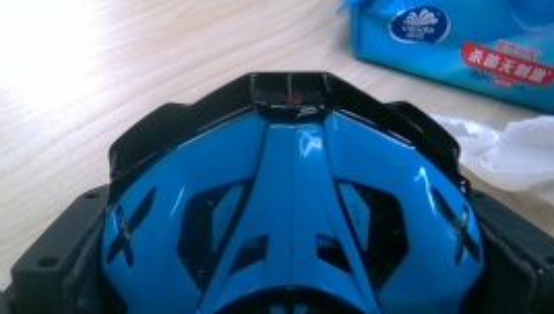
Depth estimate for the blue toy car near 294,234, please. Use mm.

67 millimetres

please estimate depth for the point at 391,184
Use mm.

70 millimetres

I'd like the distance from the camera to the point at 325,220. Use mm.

68 millimetres

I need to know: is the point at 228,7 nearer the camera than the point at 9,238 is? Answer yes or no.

no

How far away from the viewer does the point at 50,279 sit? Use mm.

62 millimetres

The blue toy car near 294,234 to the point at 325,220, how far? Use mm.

5 millimetres

